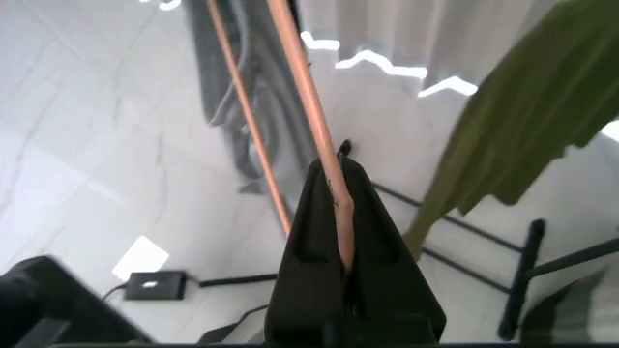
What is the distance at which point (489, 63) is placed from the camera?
3.809 ft

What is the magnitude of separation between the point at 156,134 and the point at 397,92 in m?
1.135

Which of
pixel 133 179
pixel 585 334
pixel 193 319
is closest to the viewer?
pixel 585 334

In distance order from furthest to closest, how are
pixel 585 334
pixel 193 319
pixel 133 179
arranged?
pixel 133 179, pixel 193 319, pixel 585 334

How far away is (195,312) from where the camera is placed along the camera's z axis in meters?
1.046

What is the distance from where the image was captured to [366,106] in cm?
136.3

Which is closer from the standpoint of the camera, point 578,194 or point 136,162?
point 578,194

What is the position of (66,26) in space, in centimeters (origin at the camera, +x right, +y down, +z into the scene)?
(-151.8, -94.3, 191.8)

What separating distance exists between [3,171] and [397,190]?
1.786 metres

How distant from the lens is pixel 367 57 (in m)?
1.456

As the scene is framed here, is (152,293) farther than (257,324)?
Yes

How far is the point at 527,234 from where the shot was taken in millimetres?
1028

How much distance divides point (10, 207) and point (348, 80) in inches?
63.37

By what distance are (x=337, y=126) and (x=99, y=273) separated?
1101 millimetres

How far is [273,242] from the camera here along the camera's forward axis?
1.141 metres

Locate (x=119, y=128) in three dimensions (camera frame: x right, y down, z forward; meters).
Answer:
(-0.909, -0.230, 1.488)

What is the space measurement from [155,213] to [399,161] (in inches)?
39.75

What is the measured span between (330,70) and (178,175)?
852 millimetres

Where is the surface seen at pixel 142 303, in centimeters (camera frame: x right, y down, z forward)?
(-57.7, 45.1, 107.8)

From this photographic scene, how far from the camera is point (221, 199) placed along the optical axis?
1.251 meters

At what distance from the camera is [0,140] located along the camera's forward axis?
150.7 centimetres

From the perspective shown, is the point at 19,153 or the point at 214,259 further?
the point at 19,153

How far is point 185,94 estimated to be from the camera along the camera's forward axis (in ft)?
5.085
